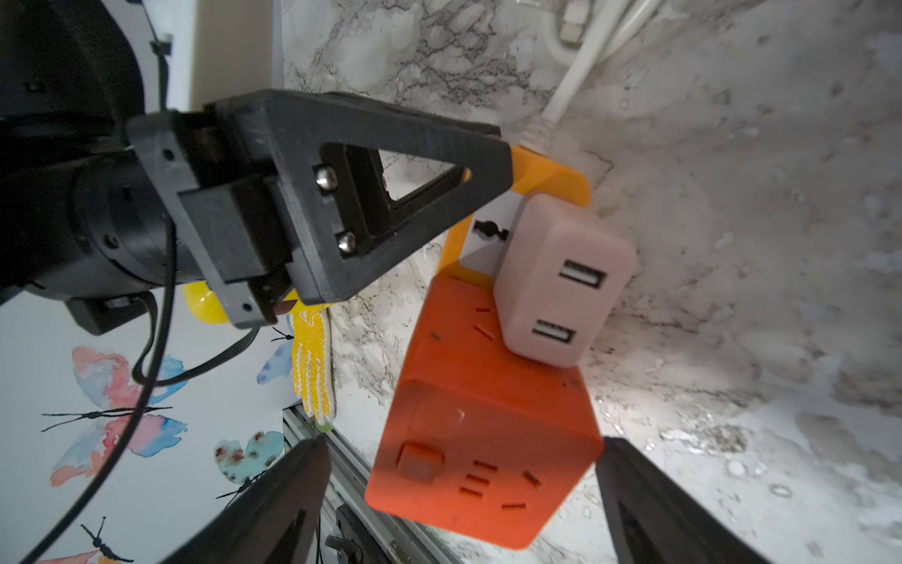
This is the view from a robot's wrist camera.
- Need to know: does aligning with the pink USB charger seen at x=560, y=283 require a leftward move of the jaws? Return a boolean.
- False
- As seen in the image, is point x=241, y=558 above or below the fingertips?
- Below
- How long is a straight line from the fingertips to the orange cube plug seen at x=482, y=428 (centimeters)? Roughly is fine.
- 2 centimeters
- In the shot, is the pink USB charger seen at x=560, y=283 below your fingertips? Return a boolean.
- False
